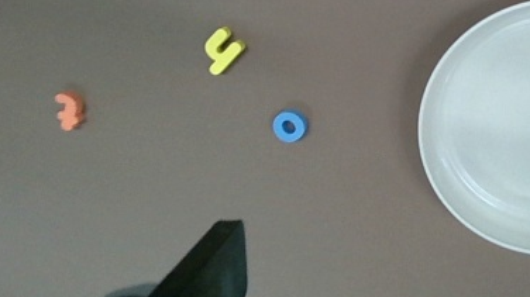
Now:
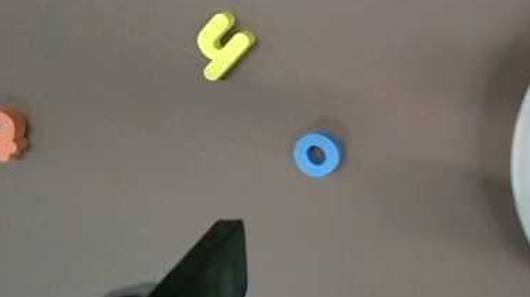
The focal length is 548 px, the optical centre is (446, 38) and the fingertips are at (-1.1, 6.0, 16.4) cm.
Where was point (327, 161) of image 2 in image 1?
[296, 131]
